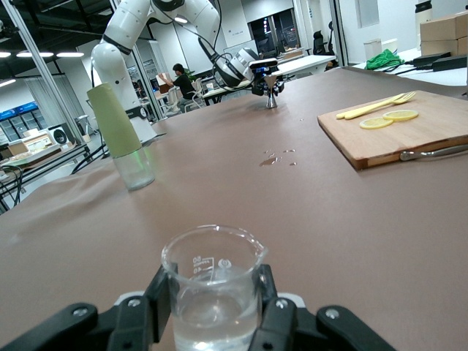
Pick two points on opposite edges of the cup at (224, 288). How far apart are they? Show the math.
Physical span ≈ 4.3 cm
Edges: (169, 288), (258, 288)
Span in the image = 258 − 169 = 89 px
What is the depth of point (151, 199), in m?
0.56
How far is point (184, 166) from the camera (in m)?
0.70
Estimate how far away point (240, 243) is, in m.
0.17
